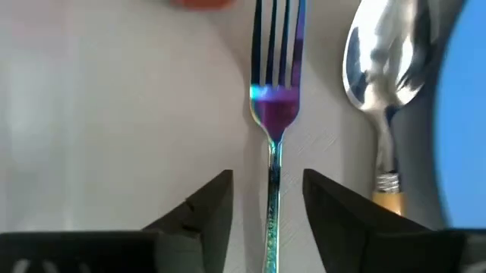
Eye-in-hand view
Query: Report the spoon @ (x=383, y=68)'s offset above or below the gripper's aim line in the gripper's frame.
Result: Up: 0.05 meters
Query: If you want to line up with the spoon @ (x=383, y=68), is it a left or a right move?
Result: Right
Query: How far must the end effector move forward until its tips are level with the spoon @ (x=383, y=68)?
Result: Approximately 0.02 meters
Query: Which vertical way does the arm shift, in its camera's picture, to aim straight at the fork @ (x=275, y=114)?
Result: Up
